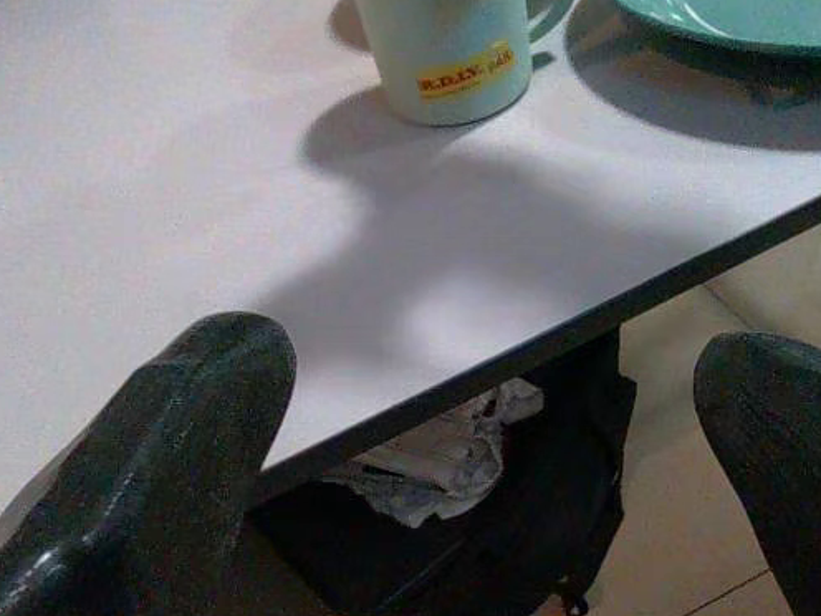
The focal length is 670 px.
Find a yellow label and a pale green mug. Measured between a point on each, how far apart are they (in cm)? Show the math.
Yellow label: at (441, 81), depth ≈ 30.2 cm
Pale green mug: at (452, 50), depth ≈ 28.8 cm
Offset in the image plane ≈ 1.1 cm
Depth offset = 30.2 - 28.8 = 1.4 cm
Straight-line distance = √(offset in the image plane² + depth offset²) = √(1.1² + 1.4²) = 1.8 cm
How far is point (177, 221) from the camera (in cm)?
31.5
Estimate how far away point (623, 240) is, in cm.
25.1
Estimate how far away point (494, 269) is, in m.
0.254
